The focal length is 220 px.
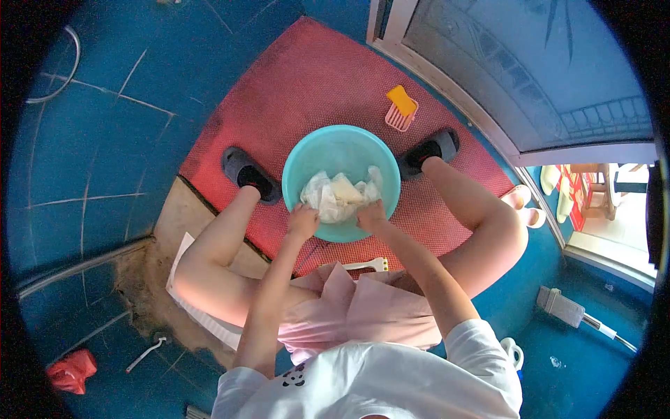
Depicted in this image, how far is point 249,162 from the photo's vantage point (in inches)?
27.37

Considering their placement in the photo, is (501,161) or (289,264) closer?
(289,264)

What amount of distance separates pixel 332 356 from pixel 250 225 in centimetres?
57.5

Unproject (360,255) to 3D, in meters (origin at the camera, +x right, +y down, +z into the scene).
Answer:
(0.091, 0.146, 0.753)

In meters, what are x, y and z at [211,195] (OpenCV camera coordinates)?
(-0.463, -0.070, 0.711)

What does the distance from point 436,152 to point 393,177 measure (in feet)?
0.706

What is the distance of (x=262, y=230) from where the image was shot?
72.9 centimetres

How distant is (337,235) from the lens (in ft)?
1.941

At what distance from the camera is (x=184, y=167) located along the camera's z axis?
697 mm

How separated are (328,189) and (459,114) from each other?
22.26 inches

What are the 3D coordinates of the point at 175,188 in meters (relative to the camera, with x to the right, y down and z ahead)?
(-0.663, -0.109, 0.708)

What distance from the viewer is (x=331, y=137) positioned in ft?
1.921

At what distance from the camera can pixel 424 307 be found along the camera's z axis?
0.393 meters

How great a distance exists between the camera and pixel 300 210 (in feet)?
1.824

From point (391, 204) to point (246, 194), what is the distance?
420 millimetres

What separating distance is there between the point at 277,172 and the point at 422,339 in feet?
2.155

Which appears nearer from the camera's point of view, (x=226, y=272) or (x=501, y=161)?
(x=226, y=272)

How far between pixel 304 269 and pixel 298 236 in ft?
0.980

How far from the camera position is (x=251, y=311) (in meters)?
0.345

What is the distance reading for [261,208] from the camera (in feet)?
2.368
